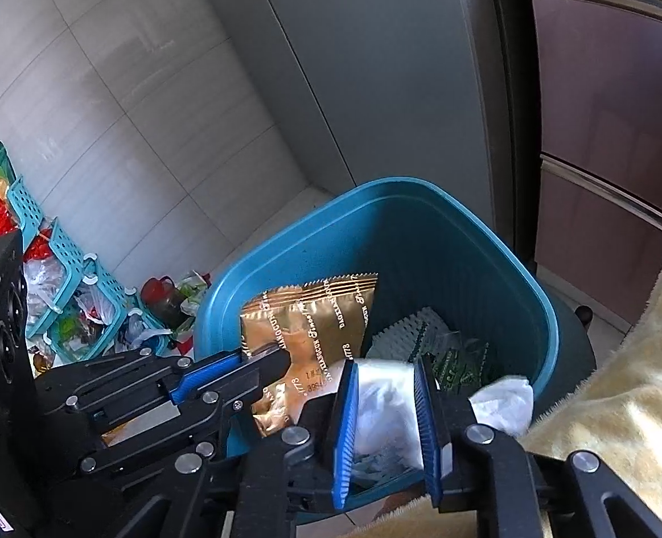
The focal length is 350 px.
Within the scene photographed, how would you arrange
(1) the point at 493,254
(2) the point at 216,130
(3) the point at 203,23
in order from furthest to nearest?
(2) the point at 216,130, (3) the point at 203,23, (1) the point at 493,254

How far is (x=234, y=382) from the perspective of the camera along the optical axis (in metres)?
0.148

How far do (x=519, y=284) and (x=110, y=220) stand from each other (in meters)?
1.289

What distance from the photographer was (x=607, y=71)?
294 mm

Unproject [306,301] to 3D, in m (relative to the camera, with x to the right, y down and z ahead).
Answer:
(-0.013, 0.016, 0.177)

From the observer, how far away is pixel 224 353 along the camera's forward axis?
167 millimetres

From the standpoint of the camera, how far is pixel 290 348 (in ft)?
0.579

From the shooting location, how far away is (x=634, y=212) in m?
0.395

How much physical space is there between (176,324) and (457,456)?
1.332 m

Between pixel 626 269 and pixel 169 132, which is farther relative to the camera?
pixel 169 132

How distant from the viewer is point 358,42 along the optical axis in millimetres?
539

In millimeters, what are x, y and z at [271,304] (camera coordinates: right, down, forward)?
(-30, 18, 175)

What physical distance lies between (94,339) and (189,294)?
42.9cm

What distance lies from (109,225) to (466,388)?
1.260 m

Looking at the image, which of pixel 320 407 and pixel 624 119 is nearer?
pixel 320 407

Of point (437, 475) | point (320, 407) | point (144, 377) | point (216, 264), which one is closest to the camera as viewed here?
point (437, 475)

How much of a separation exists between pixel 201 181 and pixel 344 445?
1287 mm

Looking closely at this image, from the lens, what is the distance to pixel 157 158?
3.528 ft

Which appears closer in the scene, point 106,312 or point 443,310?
point 443,310

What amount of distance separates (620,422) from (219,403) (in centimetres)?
14.6

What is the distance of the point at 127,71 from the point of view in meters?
0.857

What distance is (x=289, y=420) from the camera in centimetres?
17.3

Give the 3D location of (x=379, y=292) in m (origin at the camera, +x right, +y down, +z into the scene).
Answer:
(0.045, 0.022, 0.319)
